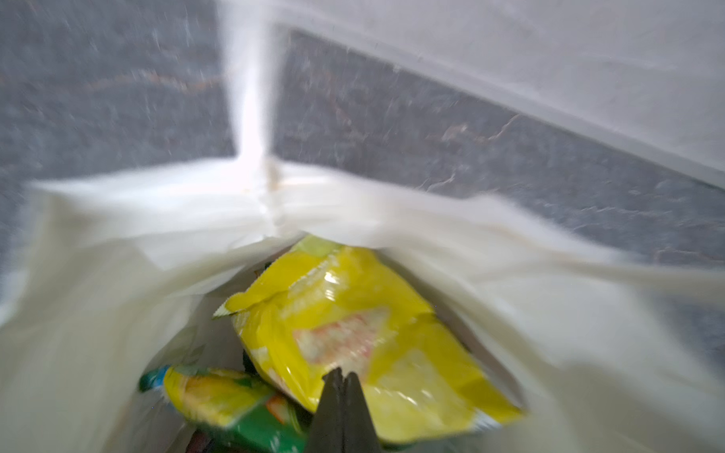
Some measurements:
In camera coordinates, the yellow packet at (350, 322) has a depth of 126 mm.
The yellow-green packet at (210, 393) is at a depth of 133 mm.
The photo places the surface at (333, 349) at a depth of 120 mm.
